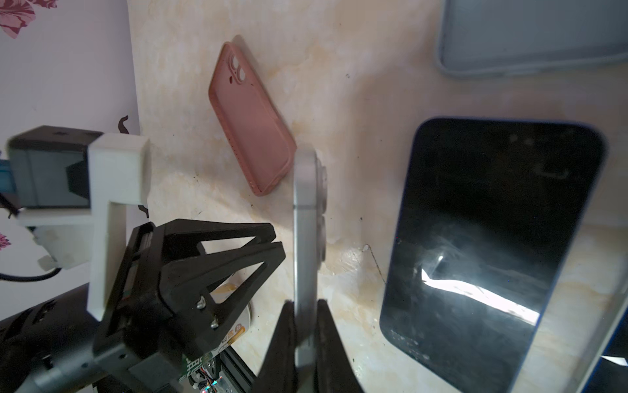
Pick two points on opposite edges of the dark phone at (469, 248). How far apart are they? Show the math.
Actual span ~ 14.5 cm
Endpoints: (423, 364), (520, 121)
Apparent span = sqrt((520 - 423)**2 + (364 - 121)**2) = 262 px
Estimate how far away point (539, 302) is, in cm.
10.5
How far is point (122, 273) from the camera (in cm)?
14.3
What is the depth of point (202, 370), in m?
0.371
